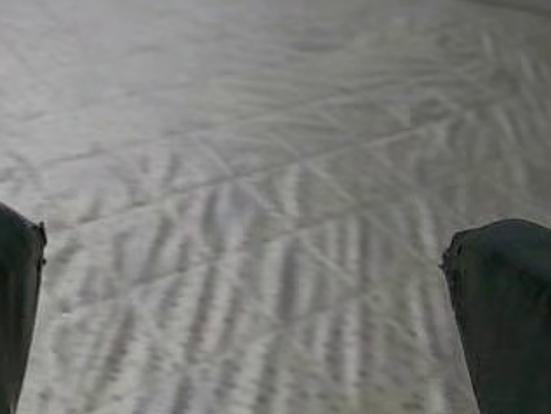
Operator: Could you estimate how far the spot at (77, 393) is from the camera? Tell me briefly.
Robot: I'd say 50.0 cm.
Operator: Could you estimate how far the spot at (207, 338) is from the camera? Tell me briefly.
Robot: I'd say 56.5 cm.
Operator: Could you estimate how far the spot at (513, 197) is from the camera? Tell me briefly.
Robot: I'd say 81.0 cm.
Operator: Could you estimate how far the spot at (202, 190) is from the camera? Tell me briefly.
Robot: I'd say 70.7 cm.
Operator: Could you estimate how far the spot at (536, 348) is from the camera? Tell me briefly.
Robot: I'd say 8.3 cm.
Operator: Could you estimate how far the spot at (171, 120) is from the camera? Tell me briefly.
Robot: I'd say 78.7 cm.
